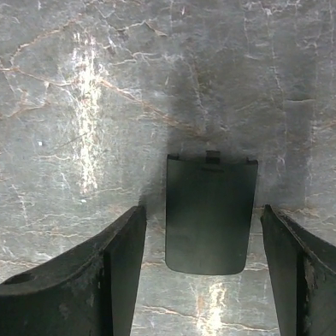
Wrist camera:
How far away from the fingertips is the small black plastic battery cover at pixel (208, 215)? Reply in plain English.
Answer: Straight-line range from the fingertips to the small black plastic battery cover at pixel (208, 215): 0.4 cm.
